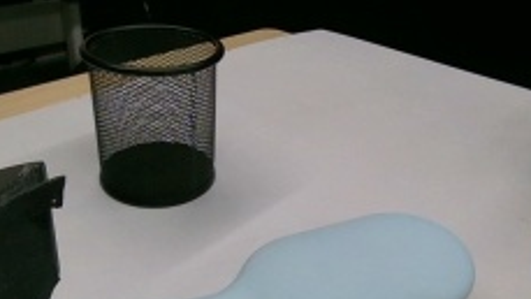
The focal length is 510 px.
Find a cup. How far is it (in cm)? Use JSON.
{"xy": [149, 107], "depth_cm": 30.2}
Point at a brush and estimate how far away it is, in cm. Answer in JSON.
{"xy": [348, 290], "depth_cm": 23.3}
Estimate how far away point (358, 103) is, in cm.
51.6
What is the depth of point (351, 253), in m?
0.252
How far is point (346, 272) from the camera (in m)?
0.242
